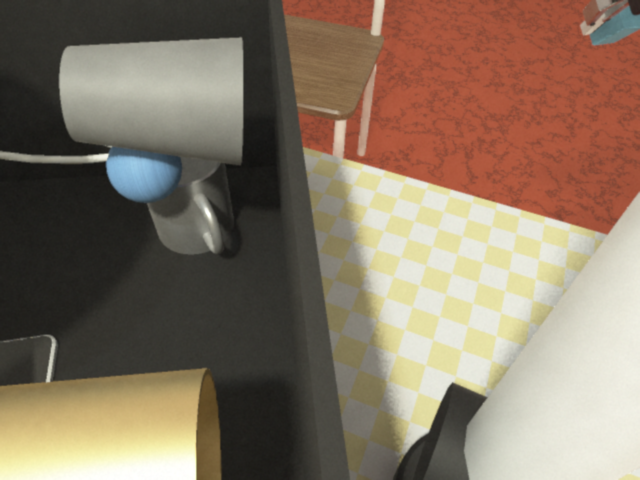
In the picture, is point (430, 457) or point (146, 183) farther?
point (146, 183)

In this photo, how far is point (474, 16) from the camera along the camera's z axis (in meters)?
2.480

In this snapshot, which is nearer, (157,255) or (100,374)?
(100,374)

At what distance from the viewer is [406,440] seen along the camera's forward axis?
0.389 metres

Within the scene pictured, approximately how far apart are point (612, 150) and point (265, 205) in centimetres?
178.1

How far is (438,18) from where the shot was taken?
2.457 meters

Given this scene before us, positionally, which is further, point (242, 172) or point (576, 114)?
point (576, 114)

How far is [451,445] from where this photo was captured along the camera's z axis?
257 mm

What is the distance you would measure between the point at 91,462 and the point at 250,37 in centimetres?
37.6

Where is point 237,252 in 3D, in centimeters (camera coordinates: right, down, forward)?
(-8.3, 1.3, 49.6)

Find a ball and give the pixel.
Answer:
(143,174)

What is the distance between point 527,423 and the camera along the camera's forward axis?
18.9 centimetres

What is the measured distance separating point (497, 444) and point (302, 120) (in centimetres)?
179.6

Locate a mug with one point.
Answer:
(112, 428)

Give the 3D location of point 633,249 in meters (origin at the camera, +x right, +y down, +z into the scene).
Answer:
(0.081, 0.002, 0.128)

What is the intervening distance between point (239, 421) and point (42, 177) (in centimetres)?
36.1

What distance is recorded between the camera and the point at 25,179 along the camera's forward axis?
55.0cm

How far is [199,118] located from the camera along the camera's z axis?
321 mm

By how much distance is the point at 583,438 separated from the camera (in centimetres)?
16.8
